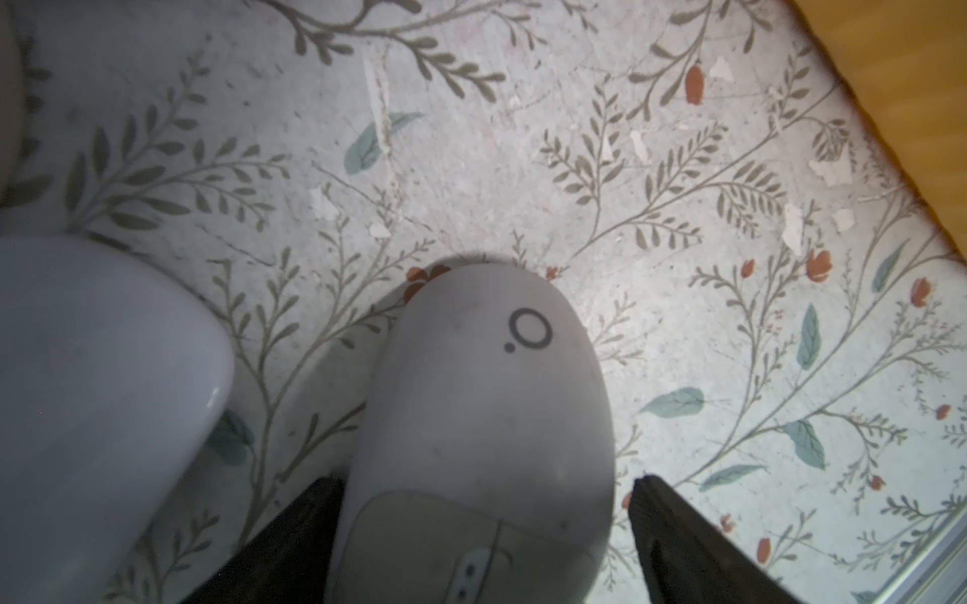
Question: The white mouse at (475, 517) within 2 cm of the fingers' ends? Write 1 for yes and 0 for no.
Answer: 0

